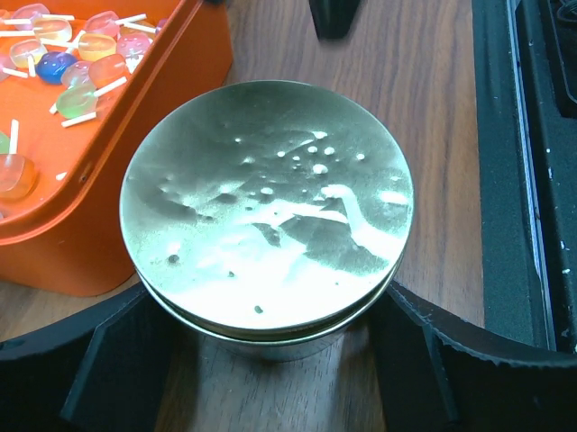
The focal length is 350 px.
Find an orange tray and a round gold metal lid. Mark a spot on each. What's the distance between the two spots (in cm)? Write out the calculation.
Orange tray: at (60, 238), depth ≈ 11.3 cm
Round gold metal lid: at (267, 197), depth ≈ 9.6 cm
Difference across the image ≈ 6.9 cm
Depth difference = 11.3 − 9.6 = 1.7 cm
Total distance = √(difference across the image² + depth difference²) = √(6.9² + 1.7²) = 7.1 cm
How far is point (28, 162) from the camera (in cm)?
17.3
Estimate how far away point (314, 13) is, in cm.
11.1
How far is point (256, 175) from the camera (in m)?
0.10
